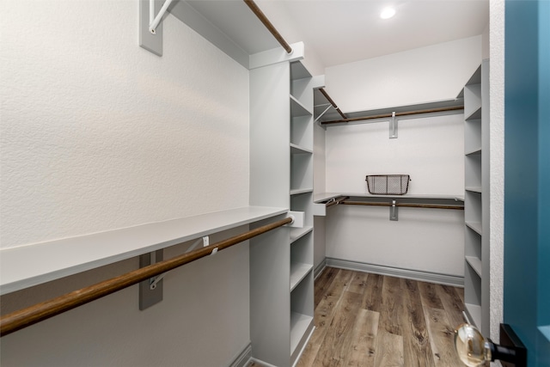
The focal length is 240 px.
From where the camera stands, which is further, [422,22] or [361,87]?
[361,87]

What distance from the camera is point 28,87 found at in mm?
581

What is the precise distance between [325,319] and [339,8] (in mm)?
2451

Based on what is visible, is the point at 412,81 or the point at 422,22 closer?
the point at 422,22

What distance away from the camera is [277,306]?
4.49 ft

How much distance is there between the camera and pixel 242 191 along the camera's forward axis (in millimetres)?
1387

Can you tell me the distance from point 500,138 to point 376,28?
225cm

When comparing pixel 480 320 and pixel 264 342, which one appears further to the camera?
pixel 480 320

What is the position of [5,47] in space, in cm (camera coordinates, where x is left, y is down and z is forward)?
(61, -31, 54)

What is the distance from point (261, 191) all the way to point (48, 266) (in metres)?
1.03

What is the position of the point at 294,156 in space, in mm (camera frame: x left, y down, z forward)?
(-150, -206, 1854)

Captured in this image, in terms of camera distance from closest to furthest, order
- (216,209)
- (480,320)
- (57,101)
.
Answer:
(57,101) < (216,209) < (480,320)

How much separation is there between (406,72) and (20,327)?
3180 millimetres

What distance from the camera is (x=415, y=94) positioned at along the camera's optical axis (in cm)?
254

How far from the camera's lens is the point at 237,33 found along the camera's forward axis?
4.00 feet

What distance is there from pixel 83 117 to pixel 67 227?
0.31m

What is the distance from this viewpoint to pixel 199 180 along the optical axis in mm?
1091

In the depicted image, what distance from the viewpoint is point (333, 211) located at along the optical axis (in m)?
2.93

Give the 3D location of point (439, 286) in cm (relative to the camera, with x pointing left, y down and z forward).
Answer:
(-166, 104, 241)

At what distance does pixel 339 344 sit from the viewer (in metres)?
1.57

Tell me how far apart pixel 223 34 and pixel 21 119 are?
951 mm

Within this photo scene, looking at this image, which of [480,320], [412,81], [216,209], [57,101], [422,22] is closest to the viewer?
[57,101]

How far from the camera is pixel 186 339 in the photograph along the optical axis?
1017 millimetres
